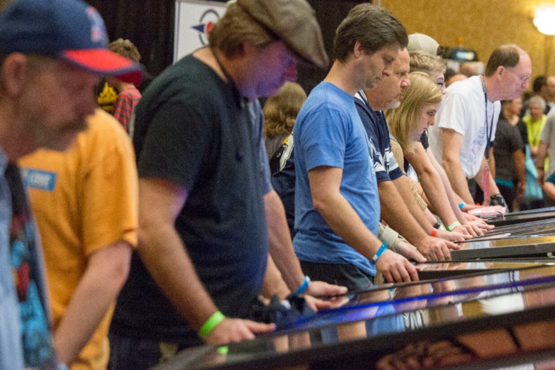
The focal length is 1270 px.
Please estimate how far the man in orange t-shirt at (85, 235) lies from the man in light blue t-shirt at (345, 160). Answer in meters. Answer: Roughly 1.36 m
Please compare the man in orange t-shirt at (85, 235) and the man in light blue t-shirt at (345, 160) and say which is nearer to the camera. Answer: The man in orange t-shirt
